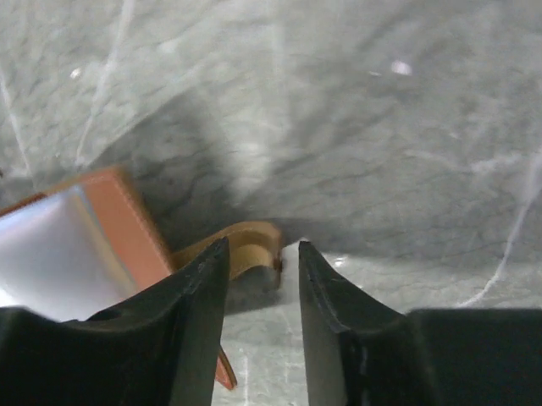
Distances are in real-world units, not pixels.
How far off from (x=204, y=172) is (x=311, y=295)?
8.3 cm

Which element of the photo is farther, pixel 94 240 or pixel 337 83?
pixel 94 240

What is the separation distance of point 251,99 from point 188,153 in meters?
0.039

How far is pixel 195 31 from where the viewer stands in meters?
0.131

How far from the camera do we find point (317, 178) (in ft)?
0.457

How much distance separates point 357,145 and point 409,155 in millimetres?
17

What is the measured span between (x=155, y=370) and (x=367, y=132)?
9.7 cm

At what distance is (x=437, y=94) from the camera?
0.111m

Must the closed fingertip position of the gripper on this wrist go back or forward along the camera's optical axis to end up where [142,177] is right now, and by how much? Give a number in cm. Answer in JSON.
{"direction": "forward", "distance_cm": 2.3}

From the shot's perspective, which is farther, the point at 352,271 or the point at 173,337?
the point at 352,271

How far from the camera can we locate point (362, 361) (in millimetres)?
48

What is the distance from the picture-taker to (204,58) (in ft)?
0.441

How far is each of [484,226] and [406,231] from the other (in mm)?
26

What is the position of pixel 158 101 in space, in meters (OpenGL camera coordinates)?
(-0.046, 0.042, -0.150)

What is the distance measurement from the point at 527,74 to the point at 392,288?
0.290 ft

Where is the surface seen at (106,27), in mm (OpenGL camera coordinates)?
(-65, 69, -144)

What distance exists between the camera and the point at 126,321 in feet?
0.222

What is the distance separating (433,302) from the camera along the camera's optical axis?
145mm

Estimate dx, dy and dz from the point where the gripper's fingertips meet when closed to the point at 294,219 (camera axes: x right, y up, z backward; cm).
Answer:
(1.3, 1.1, -0.2)

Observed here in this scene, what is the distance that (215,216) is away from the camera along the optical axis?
166mm

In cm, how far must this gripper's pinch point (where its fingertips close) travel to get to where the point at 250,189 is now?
2.4

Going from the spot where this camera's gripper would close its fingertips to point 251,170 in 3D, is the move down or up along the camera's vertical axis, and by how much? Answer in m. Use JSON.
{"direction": "up", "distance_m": 0.031}

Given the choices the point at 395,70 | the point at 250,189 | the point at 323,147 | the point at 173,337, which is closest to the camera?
the point at 173,337

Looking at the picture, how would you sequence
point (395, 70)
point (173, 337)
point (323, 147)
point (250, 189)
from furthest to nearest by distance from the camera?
1. point (250, 189)
2. point (323, 147)
3. point (395, 70)
4. point (173, 337)

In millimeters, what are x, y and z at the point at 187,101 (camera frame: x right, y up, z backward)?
(-33, 40, -145)

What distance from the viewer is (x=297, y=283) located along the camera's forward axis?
16.6 cm

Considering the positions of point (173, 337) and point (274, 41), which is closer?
point (173, 337)
